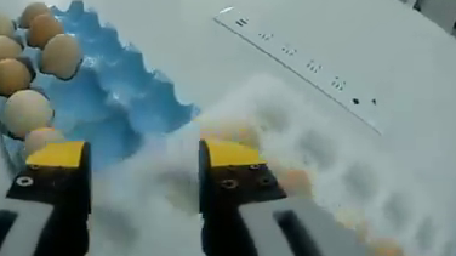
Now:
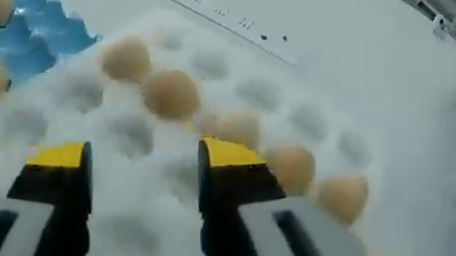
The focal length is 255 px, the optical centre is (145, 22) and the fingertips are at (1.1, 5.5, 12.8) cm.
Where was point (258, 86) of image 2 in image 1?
[354, 168]
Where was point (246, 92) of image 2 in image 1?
[347, 178]
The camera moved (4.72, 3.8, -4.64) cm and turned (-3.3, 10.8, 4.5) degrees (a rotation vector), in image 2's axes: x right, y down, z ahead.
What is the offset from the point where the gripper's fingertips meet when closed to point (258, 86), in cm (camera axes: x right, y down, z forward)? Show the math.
Same point in image 1: (354, 168)
Lens distortion: too large to triangulate
Depth: about 19.7 cm
Right of the camera: about 9.6 cm
Down from the camera: about 5.5 cm
Offset = (right, down, depth) - fingertips = (9.6, 5.5, 19.7) - (1.1, 5.5, 12.8) = (8.5, 0.0, 6.9) cm
If I closed now, would that point be between the fingertips? no
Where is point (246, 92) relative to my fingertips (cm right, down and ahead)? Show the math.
Same point in image 1: (347, 178)
Lens distortion: too large to triangulate
Depth: about 19.2 cm
Right of the camera: about 8.3 cm
Down from the camera: about 5.8 cm
Offset = (right, down, depth) - fingertips = (8.3, 5.8, 19.2) - (1.1, 5.5, 12.8) = (7.2, 0.3, 6.4) cm
If I closed now, would that point be between the fingertips? no
